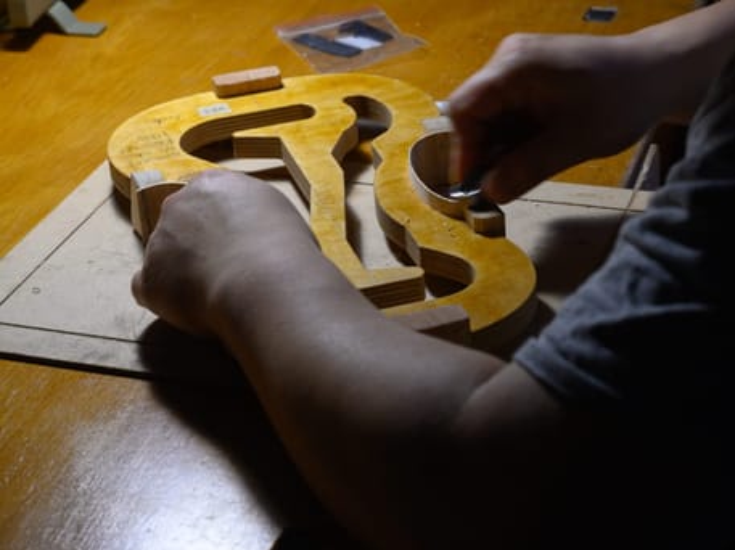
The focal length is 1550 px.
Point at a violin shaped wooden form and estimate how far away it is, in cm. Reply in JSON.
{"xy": [320, 180], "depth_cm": 116.6}
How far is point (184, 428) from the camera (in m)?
0.99
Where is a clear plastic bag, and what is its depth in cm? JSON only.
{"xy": [346, 41], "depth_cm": 147.2}
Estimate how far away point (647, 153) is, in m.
1.24
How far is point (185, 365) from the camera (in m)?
1.03
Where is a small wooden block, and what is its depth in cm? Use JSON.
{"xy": [246, 81], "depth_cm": 128.6}
